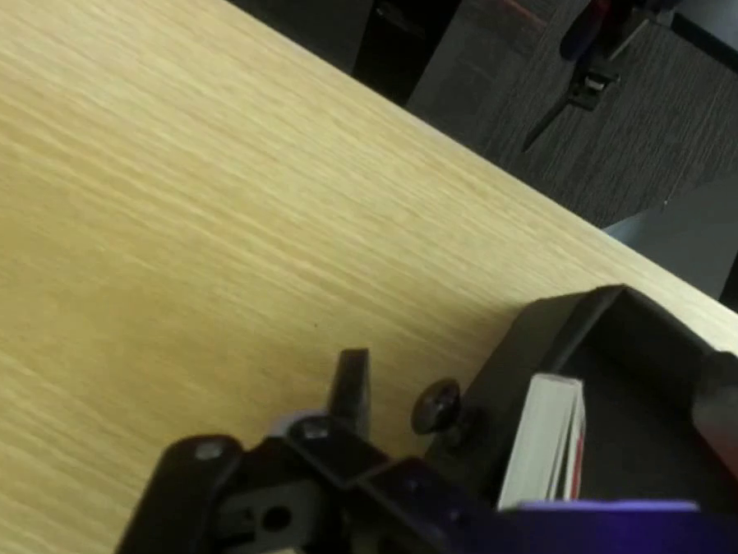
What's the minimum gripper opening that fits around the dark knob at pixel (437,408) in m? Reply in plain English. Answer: Approximately 0.016 m.
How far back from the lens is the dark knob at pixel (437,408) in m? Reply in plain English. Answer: Looks like 0.211 m.
